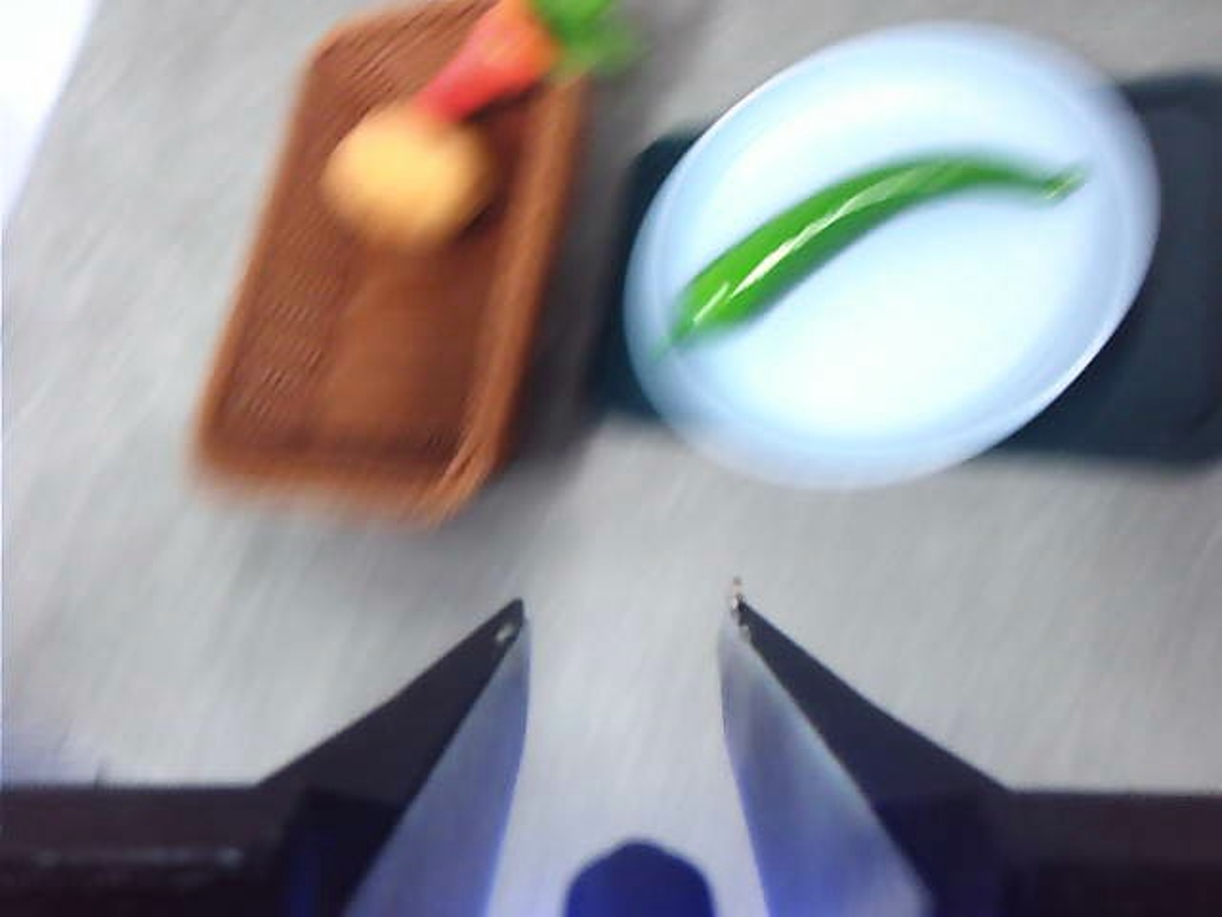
**Width of the plate greater than 400 millimeters?**
No.

**What's the z-distance of the plate from the camera, in millimetres? Roughly is fine. Digits only.**
343

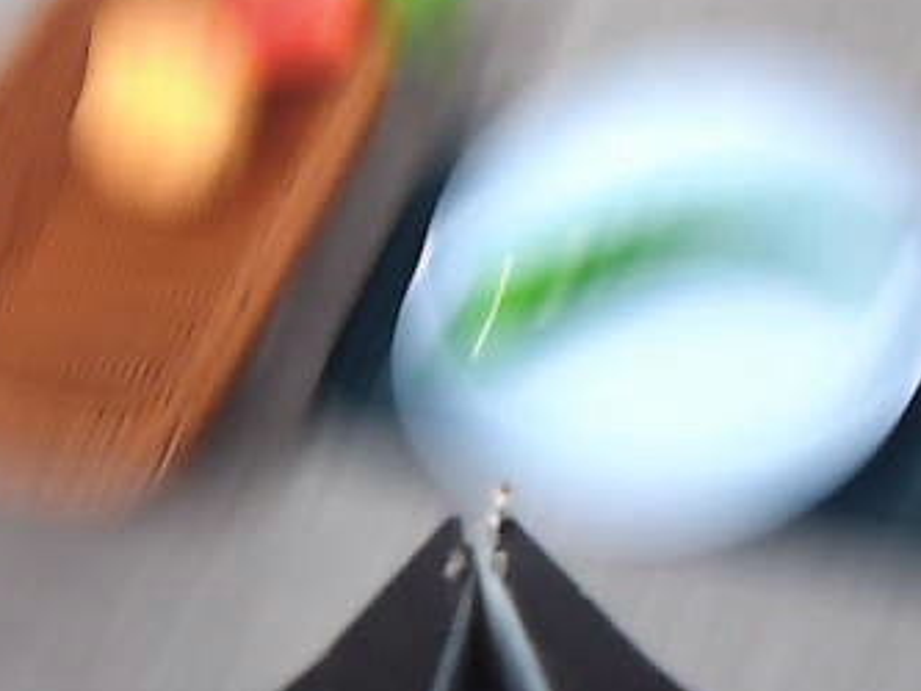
**What's the z-distance of the plate from the camera, in millimetres? Roughly is fine. Digits only.**
433

